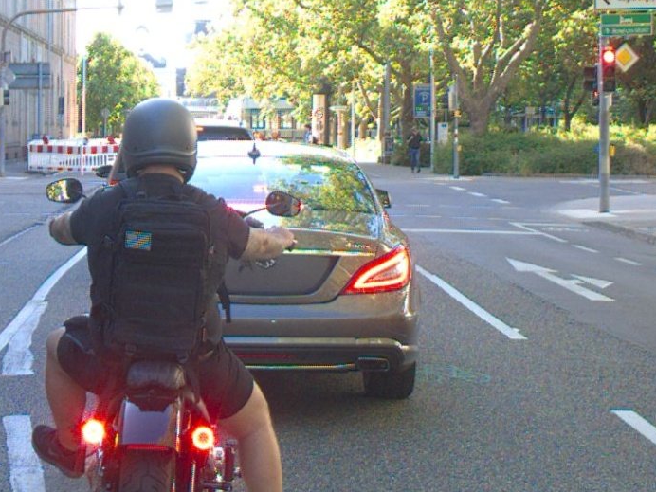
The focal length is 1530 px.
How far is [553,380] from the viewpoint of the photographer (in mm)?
9681

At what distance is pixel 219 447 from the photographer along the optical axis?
454cm

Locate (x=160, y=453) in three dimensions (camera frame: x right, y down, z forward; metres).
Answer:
(-0.49, 0.57, 4.47)

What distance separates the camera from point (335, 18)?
7034 cm

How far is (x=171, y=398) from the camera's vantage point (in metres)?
4.40

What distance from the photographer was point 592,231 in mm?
25594

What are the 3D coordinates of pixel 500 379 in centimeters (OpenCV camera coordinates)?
(106, 79, 968)

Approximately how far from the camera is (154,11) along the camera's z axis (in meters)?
51.3

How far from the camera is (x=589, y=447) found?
773 cm

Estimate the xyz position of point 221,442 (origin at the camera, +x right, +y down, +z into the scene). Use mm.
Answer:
(-317, 552, 4567)

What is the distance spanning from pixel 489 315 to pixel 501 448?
5.47 m

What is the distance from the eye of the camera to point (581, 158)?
173ft

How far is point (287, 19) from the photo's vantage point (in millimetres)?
75910
